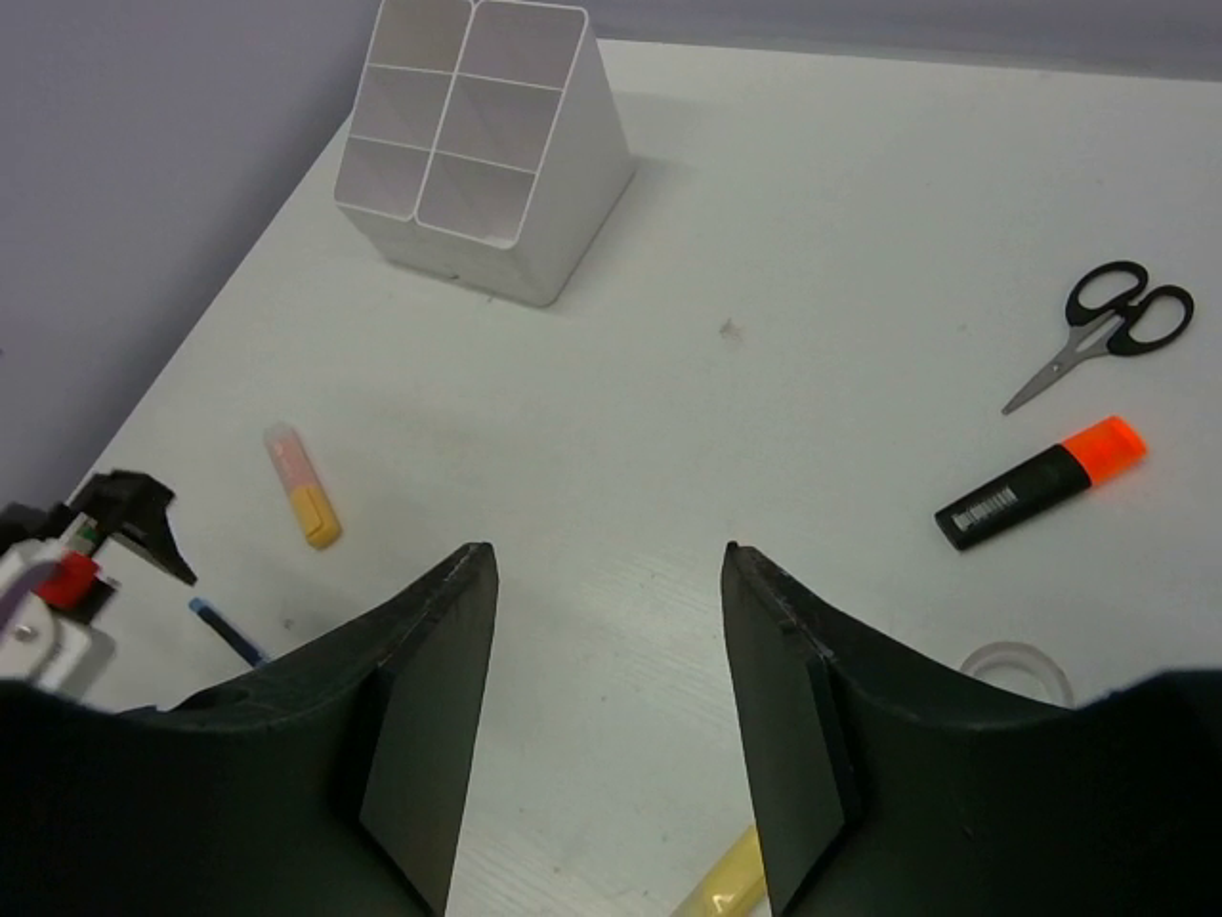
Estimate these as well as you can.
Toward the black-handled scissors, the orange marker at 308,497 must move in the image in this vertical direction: up.
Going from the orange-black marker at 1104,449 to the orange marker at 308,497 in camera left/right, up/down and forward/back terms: 0.465m left, 0.033m down and 0.157m forward.
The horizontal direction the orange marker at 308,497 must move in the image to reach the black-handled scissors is right.
